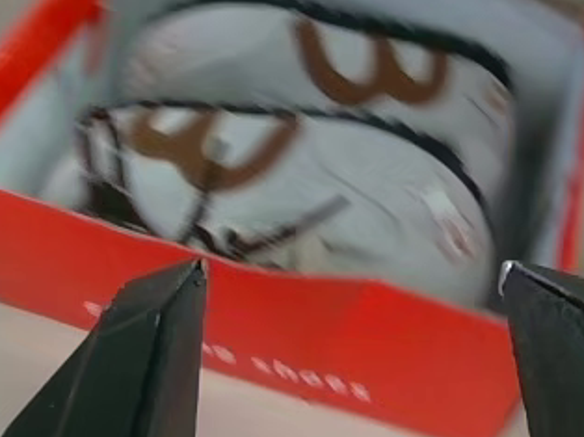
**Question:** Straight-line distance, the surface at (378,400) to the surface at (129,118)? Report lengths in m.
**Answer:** 0.111 m

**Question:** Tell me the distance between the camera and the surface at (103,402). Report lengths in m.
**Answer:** 0.066 m

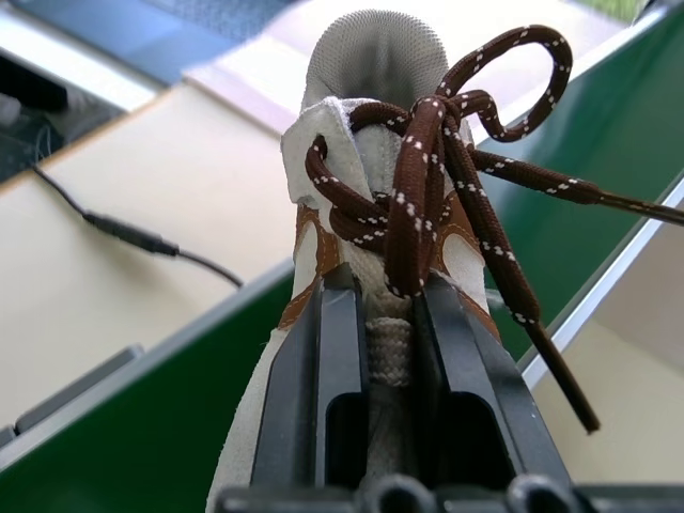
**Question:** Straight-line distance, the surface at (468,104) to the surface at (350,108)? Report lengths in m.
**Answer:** 0.027 m

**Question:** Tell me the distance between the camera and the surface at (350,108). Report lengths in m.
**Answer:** 0.098 m

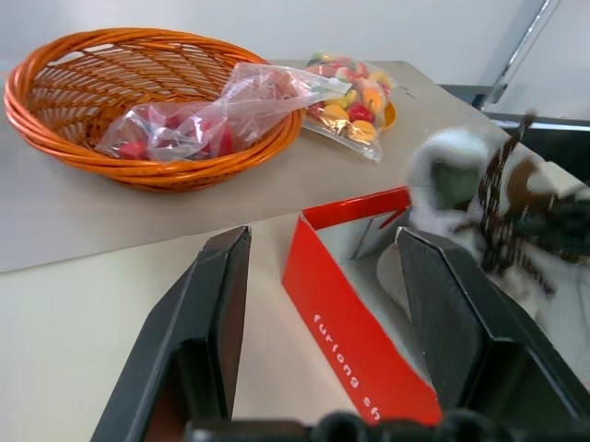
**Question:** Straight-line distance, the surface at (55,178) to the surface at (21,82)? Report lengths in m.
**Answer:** 0.083 m

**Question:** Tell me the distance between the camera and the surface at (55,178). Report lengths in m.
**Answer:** 0.323 m

